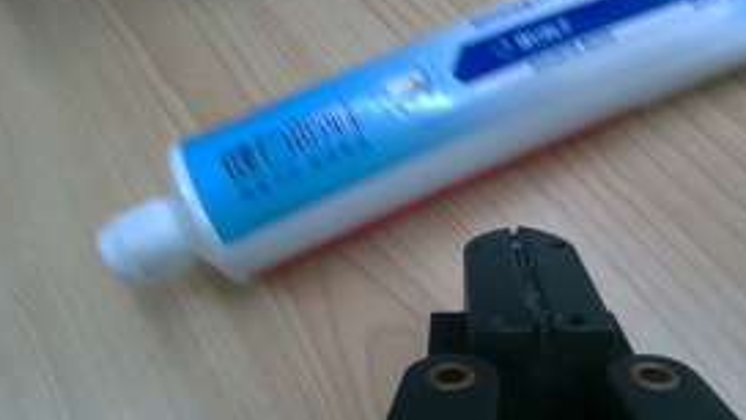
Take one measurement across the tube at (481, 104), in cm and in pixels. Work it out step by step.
Actual size ≈ 3.5 cm
Edges: (450, 29), (505, 160)
Size in the image = √((505 - 450)² + (160 - 29)²) = 142 px
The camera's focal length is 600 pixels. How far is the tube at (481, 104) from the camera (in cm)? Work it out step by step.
Distance from the camera = focal length × actual size / size in the image = 600 × 3.5 / 142 = 14.8 cm
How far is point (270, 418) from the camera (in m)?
0.144
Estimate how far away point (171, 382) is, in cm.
15.0
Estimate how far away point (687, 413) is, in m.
0.064
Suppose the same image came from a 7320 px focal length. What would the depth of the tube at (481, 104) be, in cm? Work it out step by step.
Distance from the camera = focal length × actual size / size in the image = 7320 × 3.5 / 142 = 180.4 cm
